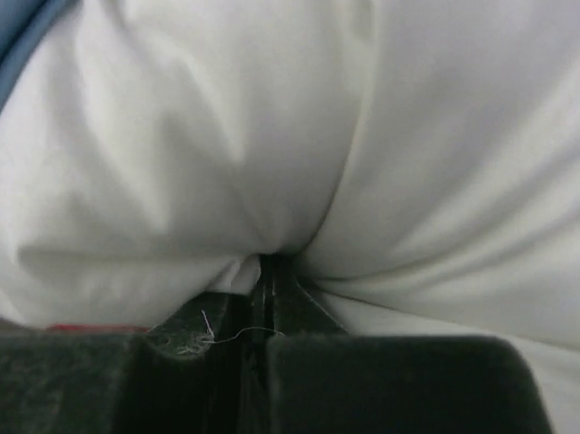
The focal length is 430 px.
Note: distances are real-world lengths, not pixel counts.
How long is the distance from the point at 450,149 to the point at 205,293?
0.07 metres

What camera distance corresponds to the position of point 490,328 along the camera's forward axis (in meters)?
0.11

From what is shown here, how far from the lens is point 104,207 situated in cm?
9.4

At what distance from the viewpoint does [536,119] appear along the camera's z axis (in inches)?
3.72

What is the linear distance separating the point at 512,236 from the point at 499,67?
3.8 centimetres

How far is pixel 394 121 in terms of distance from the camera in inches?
3.84

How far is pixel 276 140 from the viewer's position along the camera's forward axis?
0.322 feet

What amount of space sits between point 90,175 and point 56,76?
24 millimetres

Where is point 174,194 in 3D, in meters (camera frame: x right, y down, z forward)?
(-0.026, -0.005, 0.096)

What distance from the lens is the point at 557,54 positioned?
9.1 centimetres

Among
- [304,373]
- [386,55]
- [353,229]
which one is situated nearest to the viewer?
[304,373]

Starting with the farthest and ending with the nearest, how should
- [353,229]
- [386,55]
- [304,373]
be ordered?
[353,229]
[386,55]
[304,373]

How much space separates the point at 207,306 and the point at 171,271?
1.7cm

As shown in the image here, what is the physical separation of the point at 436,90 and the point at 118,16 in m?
0.07

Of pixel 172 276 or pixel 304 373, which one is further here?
pixel 172 276

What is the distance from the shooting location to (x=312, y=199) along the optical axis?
0.11m

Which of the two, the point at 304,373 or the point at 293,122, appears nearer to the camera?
the point at 304,373

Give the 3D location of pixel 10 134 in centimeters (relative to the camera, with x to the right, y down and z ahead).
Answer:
(-6.4, -1.9, 9.4)

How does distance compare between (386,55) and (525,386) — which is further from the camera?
(386,55)

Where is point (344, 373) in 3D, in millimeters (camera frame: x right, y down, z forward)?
(4, 12, 33)

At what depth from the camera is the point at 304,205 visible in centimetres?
11.1

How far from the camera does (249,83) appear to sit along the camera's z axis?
0.09 m

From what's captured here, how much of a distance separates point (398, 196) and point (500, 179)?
0.075ft
